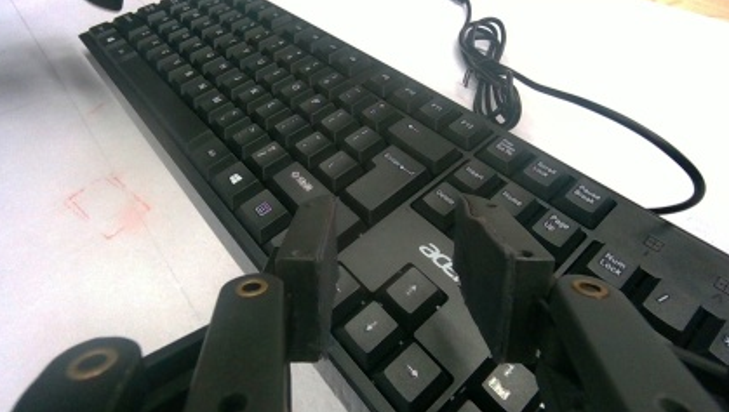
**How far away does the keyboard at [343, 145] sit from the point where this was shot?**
Its depth is about 17.9 cm.

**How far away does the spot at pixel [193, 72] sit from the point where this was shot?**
Its depth is about 22.8 cm.

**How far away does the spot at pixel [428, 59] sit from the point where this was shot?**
Its depth is about 26.1 cm.

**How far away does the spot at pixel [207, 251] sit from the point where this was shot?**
Its depth is about 17.1 cm.

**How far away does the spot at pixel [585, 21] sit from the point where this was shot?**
Its depth is about 28.8 cm.

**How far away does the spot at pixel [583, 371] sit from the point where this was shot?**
Its depth is about 5.6 cm.

